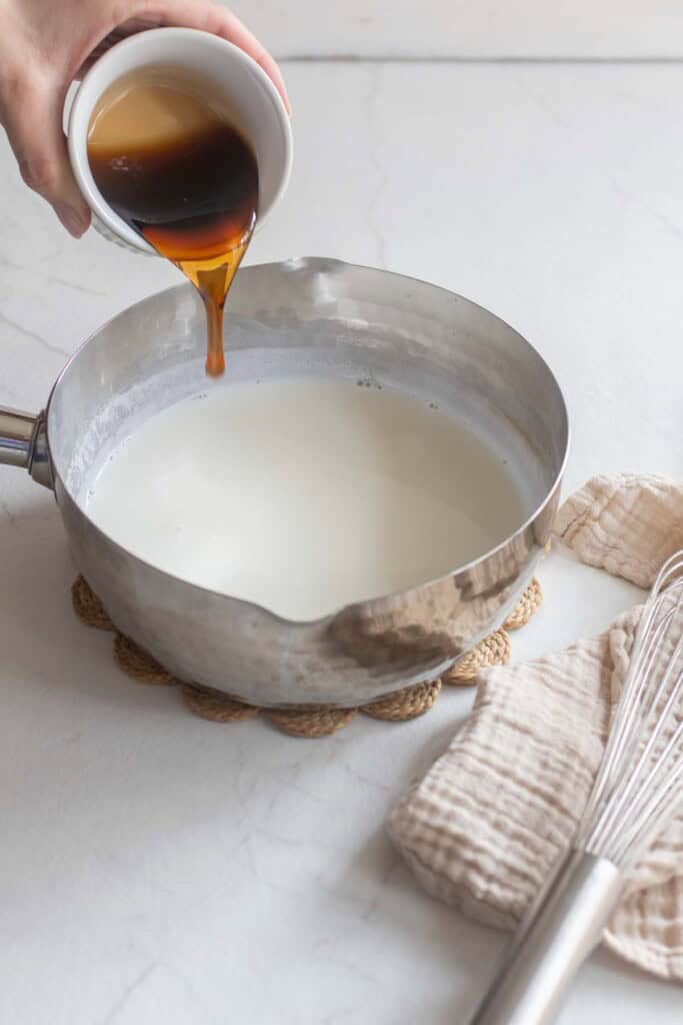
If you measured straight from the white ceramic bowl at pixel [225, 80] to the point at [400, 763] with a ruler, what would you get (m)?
0.271 m
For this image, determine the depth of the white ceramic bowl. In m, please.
0.773 m
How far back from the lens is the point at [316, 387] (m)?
0.906 m
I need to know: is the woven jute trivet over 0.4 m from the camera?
yes
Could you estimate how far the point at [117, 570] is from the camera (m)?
0.701 m
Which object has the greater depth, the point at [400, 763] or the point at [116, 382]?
the point at [116, 382]
